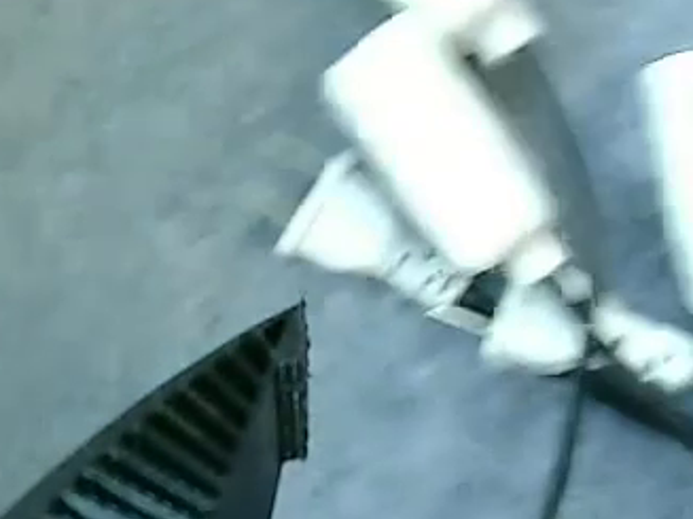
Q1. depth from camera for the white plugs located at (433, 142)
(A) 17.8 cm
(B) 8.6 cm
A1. A

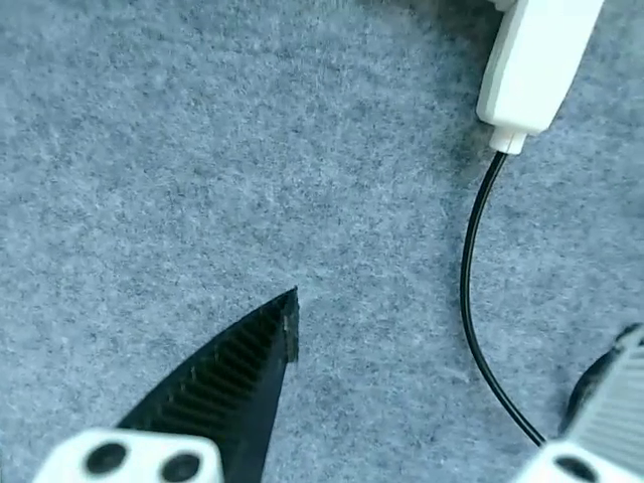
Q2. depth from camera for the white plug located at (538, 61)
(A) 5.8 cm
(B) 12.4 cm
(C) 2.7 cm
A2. B

